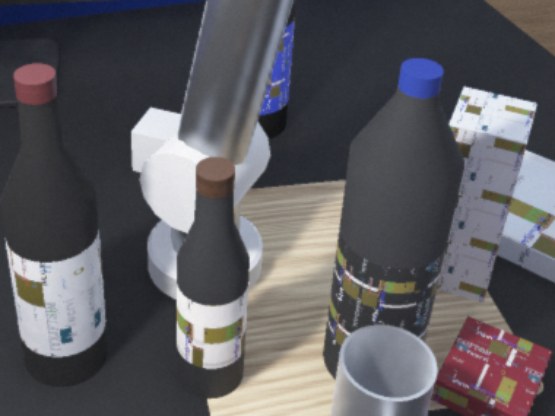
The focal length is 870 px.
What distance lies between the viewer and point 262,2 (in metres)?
0.66

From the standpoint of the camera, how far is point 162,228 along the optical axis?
0.89 meters

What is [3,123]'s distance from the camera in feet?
3.54

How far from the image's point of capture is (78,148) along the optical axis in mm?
1049

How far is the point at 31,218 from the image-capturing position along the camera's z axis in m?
0.66

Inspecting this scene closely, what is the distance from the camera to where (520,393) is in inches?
30.46

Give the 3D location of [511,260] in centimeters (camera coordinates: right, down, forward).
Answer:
(24.5, 5.4, 94.1)

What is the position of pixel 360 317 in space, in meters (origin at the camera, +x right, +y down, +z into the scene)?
(0.068, 0.090, 0.739)

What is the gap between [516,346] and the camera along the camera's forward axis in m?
0.81

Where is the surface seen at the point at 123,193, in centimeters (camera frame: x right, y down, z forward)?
(-17.7, -1.7, 98.8)

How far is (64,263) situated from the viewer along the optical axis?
0.69m

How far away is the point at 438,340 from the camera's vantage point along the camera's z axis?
85.0 cm
